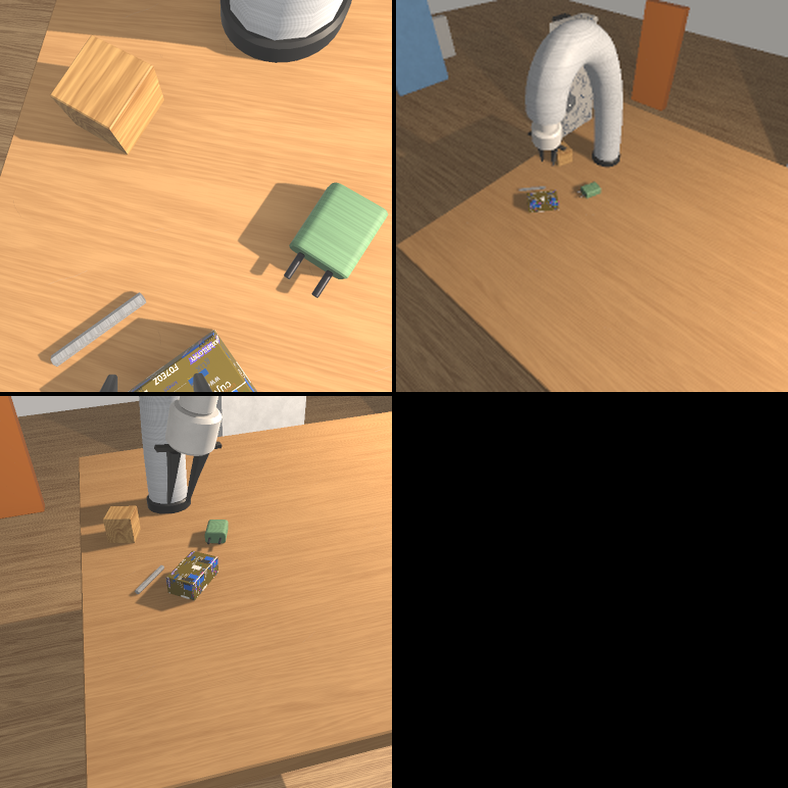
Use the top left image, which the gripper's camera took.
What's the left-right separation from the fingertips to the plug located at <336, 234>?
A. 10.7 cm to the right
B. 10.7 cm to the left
A

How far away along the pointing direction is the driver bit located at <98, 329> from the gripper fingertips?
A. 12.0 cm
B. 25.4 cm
A

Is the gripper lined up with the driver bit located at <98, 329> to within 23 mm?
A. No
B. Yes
A

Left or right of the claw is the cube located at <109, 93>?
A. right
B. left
B

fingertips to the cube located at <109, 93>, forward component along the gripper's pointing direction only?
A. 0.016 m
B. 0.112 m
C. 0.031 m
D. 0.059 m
B

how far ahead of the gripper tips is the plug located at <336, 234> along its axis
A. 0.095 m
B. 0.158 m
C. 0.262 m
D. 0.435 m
A

